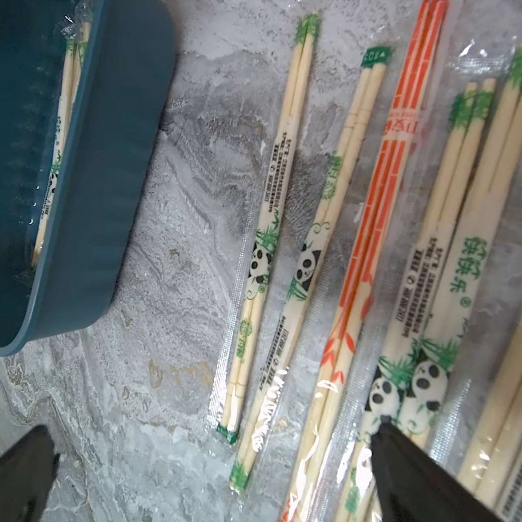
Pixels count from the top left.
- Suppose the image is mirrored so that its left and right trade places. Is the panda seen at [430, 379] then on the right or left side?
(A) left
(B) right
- A
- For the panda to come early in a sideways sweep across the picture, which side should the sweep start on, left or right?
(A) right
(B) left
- A
